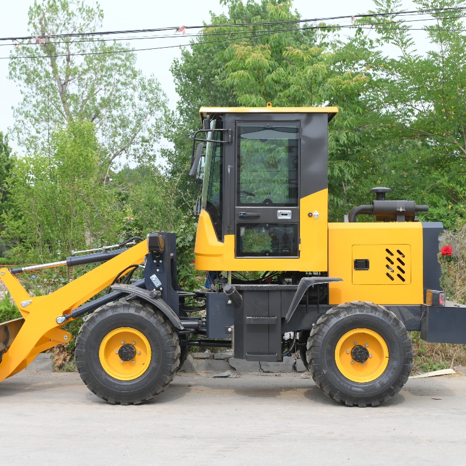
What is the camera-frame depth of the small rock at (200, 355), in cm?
906.2
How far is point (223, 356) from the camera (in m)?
9.02
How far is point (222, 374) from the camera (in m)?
8.52
